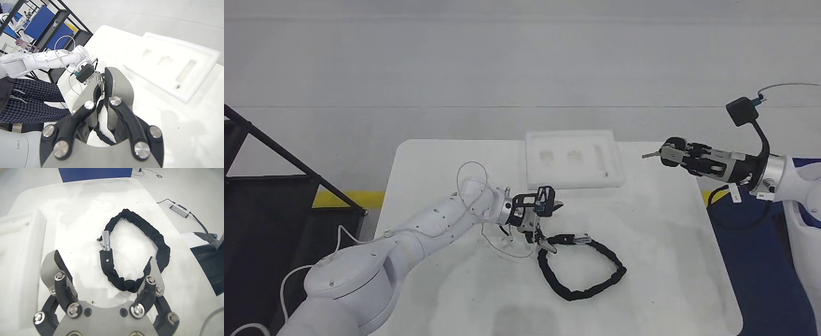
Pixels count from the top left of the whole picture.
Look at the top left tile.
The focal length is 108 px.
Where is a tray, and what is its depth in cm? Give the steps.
Position in the image: (173, 62)
Edge pixels: (141, 41), (205, 79)
Span in the image = sqrt((205 - 141)**2 + (79 - 41)**2) = 74 px
Real span ~ 29.7 cm
Depth = focal length * real span / span in the image = 108 * 29.7 / 74 = 43.3 cm
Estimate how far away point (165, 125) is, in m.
0.363
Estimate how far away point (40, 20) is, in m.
1.946
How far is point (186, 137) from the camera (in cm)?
31.8
